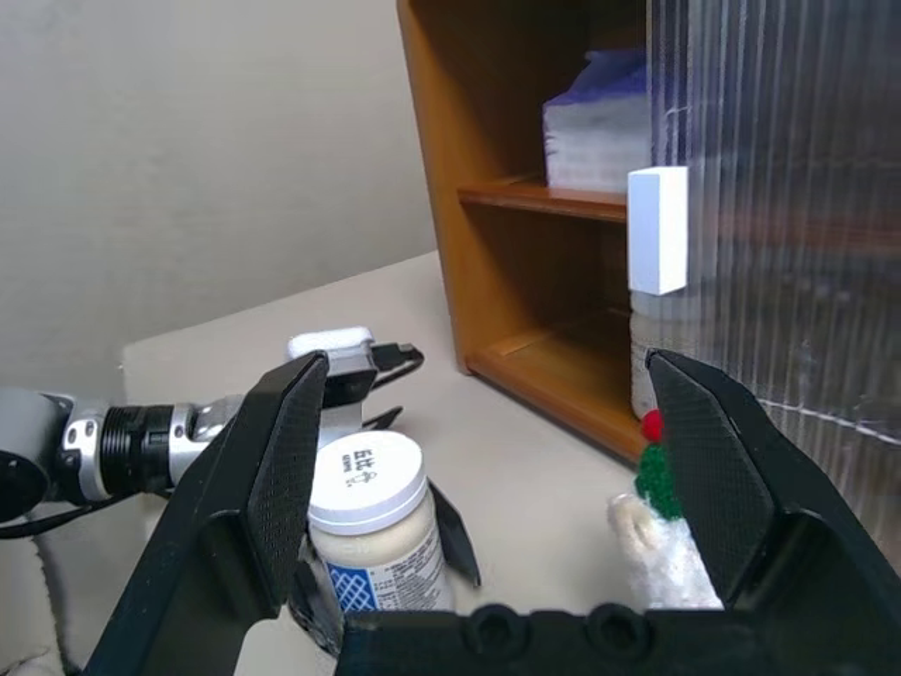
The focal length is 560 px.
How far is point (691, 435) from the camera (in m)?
0.091
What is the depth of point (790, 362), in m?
0.247
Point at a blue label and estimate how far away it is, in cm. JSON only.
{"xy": [355, 592], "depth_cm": 24.8}
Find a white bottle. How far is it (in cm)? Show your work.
Location: (373, 527)
Endpoints: (311, 540), (434, 515)
Span in pixels = sqrt((434 - 311)**2 + (540 - 515)**2) = 126 px
Actual span ~ 5.7 cm
Depth = focal length * actual span / span in pixels = 560 * 5.7 / 126 = 25.3 cm
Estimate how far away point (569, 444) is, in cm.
39.7
